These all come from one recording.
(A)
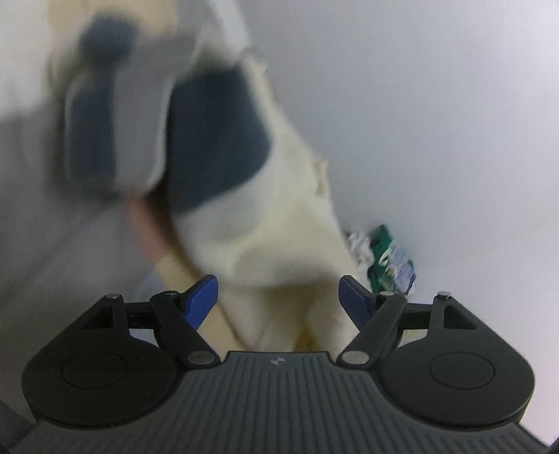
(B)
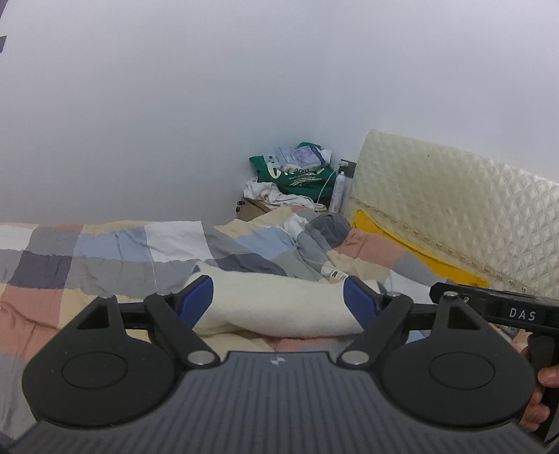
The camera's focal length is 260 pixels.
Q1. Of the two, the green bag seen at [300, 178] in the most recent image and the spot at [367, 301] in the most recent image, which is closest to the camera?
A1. The spot at [367, 301] in the most recent image

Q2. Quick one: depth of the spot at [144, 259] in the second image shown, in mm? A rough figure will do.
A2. 653 millimeters

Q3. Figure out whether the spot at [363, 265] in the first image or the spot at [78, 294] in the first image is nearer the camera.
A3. The spot at [78, 294] in the first image

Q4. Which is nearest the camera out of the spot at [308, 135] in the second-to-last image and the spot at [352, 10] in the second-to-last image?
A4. The spot at [352, 10] in the second-to-last image

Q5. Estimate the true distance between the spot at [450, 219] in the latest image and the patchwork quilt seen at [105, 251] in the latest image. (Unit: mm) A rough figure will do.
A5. 1103 millimeters

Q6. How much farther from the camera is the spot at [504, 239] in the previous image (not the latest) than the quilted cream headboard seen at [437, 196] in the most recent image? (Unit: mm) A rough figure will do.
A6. 431 millimeters

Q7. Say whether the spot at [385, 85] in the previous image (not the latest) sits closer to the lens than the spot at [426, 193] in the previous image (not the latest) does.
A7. Yes

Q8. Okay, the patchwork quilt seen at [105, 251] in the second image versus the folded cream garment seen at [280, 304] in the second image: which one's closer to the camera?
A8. The folded cream garment

